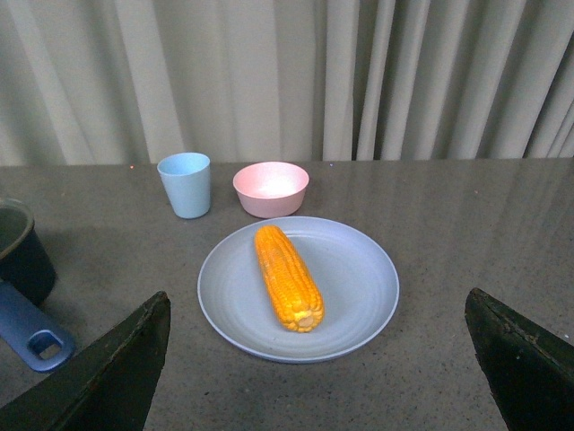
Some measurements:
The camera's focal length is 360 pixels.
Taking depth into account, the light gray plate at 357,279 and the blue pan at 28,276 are 37.2 cm apart.
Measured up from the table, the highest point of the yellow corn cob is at 5.0 cm.
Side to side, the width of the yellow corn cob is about 4.8 cm.
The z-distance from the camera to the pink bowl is 61.0 cm.
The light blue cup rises 8.3 cm from the table.
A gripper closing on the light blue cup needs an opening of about 6.6 cm.
